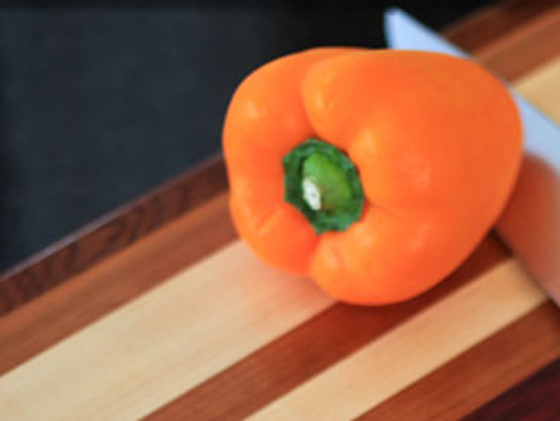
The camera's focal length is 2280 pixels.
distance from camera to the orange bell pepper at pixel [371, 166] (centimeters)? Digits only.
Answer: 68.2
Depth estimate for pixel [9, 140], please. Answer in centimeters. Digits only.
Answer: 85.4
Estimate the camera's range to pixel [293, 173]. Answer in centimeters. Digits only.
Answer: 69.7
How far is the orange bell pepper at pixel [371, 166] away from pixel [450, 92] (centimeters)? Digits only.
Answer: 3.7
